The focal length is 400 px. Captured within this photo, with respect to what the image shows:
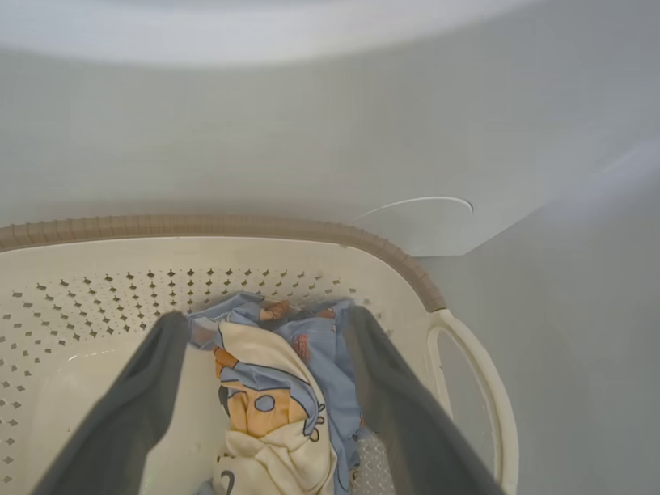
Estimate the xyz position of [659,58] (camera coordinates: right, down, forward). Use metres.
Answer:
(0.164, -0.095, 0.210)

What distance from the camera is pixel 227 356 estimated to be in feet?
0.800

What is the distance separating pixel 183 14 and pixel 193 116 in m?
0.045

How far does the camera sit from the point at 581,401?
15.71 inches

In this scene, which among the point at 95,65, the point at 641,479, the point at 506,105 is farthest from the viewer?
the point at 641,479

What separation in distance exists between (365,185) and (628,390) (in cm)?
36.2

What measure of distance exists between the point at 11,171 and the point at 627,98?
339 mm

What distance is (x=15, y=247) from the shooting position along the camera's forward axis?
18.1 centimetres

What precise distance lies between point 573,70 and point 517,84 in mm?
27

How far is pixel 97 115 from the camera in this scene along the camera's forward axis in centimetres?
16.2

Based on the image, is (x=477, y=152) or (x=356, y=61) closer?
(x=356, y=61)

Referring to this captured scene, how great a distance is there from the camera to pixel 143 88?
0.156 meters

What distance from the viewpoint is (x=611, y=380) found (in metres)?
0.421

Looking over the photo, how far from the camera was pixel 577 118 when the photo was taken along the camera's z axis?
0.249m

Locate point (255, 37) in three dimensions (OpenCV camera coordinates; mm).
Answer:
(-29, -84, 153)

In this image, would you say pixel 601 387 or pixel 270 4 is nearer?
pixel 270 4

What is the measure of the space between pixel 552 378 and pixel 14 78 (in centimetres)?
46.4

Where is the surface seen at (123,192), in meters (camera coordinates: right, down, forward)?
(-0.122, -0.033, 0.219)

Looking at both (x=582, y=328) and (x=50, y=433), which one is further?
(x=582, y=328)

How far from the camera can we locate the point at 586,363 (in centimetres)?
41.9

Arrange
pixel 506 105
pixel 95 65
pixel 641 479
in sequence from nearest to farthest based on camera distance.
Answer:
pixel 95 65 → pixel 506 105 → pixel 641 479

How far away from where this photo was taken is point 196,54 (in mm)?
150

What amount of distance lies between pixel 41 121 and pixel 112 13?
6.2cm
